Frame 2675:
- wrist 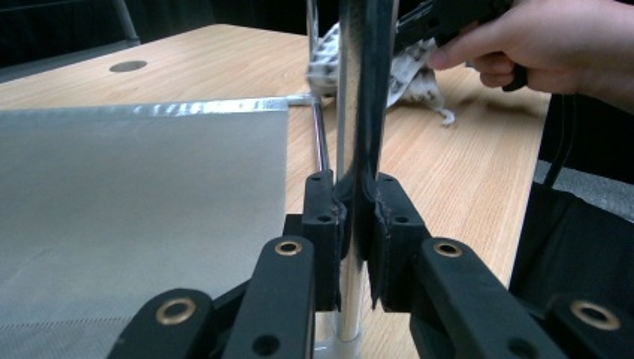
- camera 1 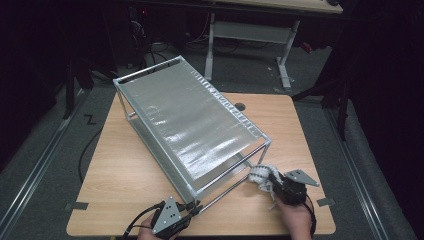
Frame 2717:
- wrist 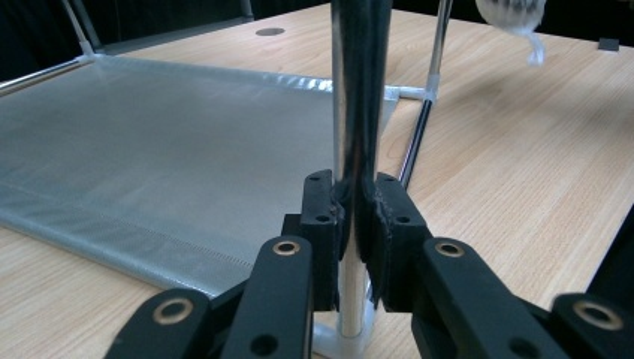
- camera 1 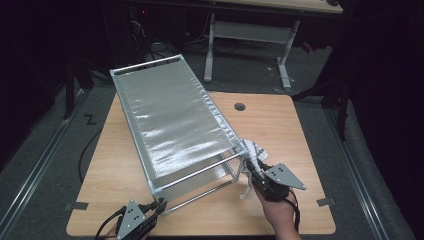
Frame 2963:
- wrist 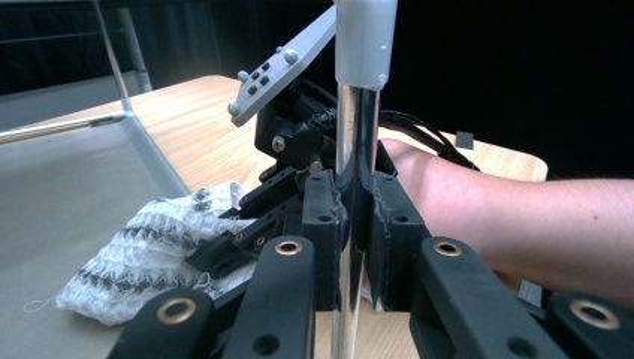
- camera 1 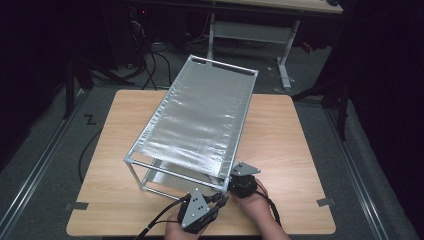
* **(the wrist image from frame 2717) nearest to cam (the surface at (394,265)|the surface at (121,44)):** The surface at (394,265)
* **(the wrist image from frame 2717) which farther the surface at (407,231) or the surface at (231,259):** The surface at (231,259)
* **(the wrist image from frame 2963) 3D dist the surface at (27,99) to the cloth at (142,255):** 163.8 centimeters
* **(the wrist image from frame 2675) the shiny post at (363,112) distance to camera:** 7.1 centimeters
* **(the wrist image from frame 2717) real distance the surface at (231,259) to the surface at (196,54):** 40.0 centimeters
